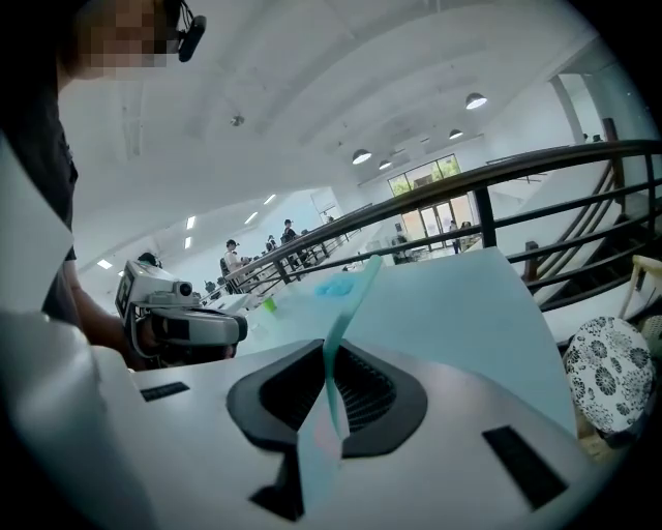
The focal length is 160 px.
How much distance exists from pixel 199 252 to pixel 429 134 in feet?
33.38

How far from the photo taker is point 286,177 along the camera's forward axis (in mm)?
3856

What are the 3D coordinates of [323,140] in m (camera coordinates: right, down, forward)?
(-0.144, -3.704, 3.986)

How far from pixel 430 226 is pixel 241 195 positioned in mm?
8140

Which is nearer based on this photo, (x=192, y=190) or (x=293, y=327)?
(x=293, y=327)

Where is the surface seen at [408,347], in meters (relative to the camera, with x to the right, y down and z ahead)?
(0.177, 0.186, 0.300)

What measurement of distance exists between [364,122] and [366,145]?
1.30 metres

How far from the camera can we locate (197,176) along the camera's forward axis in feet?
7.43

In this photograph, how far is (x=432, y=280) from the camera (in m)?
0.47

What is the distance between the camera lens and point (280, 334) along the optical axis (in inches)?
22.19

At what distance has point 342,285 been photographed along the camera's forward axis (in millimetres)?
660

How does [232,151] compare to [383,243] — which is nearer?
[232,151]

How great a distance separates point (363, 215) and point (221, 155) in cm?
360.1

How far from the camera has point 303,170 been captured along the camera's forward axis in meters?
4.25

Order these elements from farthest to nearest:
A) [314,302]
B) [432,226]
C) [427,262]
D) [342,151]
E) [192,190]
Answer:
[432,226] > [342,151] > [192,190] > [314,302] > [427,262]

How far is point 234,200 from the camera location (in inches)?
115.81

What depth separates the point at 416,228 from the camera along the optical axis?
7176 millimetres
